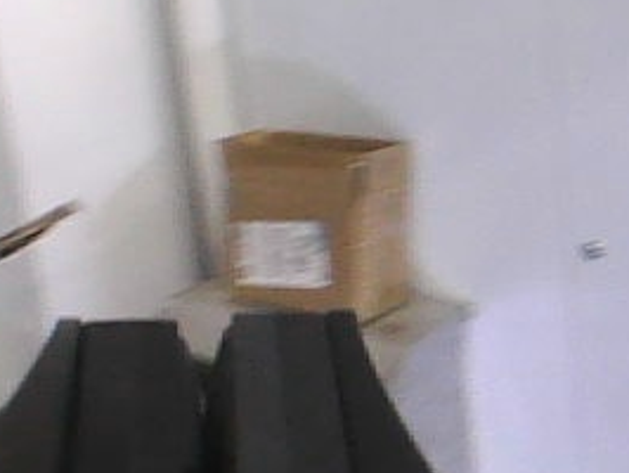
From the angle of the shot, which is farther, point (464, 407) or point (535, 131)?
point (464, 407)

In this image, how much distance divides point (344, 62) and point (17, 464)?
1.289 meters

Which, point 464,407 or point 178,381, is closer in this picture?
point 178,381

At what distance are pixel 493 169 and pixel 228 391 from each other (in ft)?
3.969

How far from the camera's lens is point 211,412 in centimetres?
10.4

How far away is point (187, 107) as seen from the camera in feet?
5.175

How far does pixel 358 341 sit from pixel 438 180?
4.068ft

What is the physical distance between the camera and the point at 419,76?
1.304 metres

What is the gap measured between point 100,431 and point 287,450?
16mm

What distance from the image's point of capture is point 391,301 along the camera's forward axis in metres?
1.367

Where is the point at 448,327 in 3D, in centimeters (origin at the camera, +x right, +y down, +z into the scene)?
(15.0, 10.1, 136.9)

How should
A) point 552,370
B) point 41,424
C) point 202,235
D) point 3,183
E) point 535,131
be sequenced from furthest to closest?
1. point 202,235
2. point 3,183
3. point 552,370
4. point 535,131
5. point 41,424

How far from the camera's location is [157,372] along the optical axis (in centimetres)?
11.0

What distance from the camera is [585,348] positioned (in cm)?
131.4

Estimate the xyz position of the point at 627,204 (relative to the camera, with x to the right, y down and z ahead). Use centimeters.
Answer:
(31.0, -3.4, 120.9)

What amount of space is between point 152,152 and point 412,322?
50.4 cm

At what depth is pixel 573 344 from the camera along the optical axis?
1320 mm

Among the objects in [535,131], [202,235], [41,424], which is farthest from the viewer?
[202,235]

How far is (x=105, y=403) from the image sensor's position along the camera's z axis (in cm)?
10.4

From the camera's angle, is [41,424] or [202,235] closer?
[41,424]

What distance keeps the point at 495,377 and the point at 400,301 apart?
0.141 m

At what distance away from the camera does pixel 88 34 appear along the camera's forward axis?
1.527 meters

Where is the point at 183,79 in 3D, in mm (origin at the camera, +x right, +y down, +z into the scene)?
(-176, -211, 1559)
